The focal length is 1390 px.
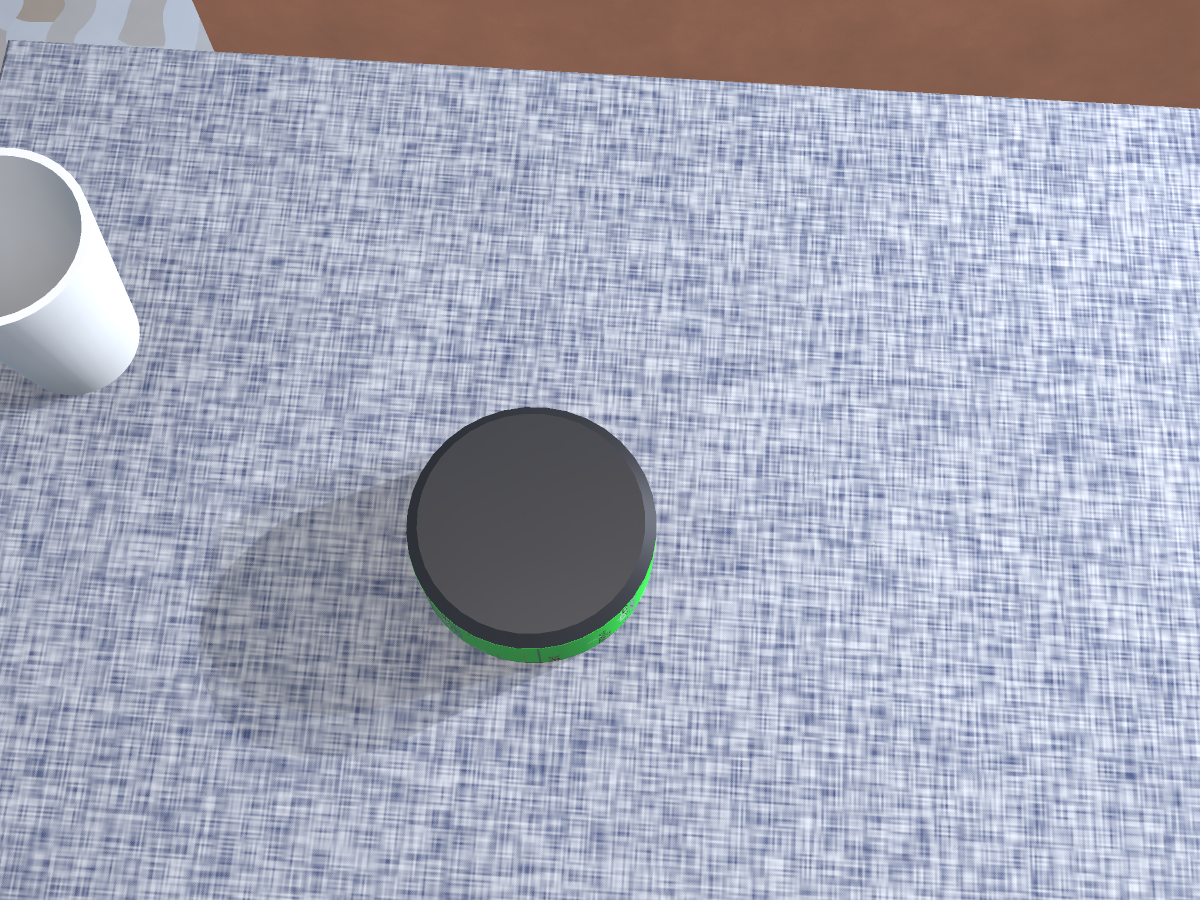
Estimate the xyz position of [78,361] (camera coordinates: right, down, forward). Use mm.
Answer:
(-183, -31, 490)

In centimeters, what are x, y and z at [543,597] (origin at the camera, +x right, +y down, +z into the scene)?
(-1.9, 4.9, 46.0)

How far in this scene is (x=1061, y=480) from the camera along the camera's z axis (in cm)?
51.0

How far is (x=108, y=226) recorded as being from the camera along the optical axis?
0.544 metres

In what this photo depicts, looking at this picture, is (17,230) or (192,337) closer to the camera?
(17,230)

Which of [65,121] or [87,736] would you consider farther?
[65,121]

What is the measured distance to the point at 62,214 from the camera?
48.6cm

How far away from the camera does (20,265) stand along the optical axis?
0.509m

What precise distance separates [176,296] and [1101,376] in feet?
1.156

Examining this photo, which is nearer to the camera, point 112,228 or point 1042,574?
point 1042,574

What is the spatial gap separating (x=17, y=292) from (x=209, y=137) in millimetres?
98

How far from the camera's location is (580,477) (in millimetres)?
474

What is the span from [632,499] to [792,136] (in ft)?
0.587

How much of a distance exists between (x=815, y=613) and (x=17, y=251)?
315mm

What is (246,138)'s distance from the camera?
55.7 centimetres

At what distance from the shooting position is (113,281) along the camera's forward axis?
0.484 metres

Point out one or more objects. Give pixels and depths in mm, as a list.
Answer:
- can (532, 534): 467 mm

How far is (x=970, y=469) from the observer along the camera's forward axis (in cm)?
51.2
